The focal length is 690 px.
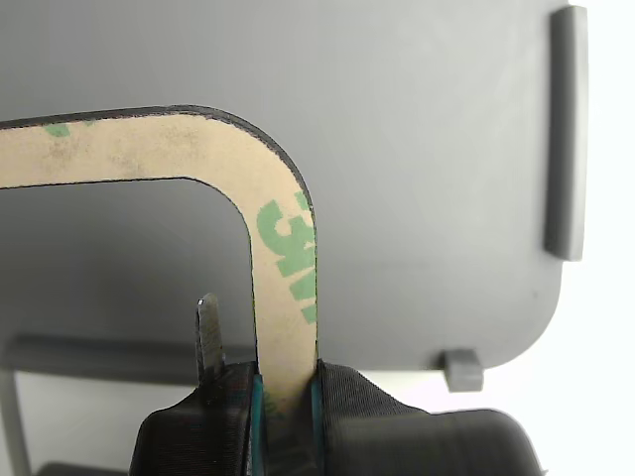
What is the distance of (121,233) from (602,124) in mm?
189

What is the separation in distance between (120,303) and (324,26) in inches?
4.90

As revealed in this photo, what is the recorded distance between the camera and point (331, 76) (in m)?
0.229

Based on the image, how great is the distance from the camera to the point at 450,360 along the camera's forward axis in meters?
0.237

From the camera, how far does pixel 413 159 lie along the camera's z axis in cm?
23.2

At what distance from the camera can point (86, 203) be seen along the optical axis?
238 millimetres

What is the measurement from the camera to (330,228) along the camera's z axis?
238 millimetres

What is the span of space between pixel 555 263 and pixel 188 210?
13.2cm

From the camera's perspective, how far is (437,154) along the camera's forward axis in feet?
0.760

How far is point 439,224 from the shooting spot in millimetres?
236

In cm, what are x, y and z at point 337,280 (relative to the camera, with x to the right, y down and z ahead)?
(0.3, 0.9, 24.0)

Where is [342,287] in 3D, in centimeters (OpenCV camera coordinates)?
(0.5, 1.2, 24.0)

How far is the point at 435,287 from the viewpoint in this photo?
0.240 m

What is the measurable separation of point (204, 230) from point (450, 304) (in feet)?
0.298

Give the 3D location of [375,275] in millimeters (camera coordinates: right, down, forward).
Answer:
(16, 7, 240)

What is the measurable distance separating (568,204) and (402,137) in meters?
0.062

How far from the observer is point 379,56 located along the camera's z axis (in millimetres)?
227

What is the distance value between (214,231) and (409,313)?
2.93 inches
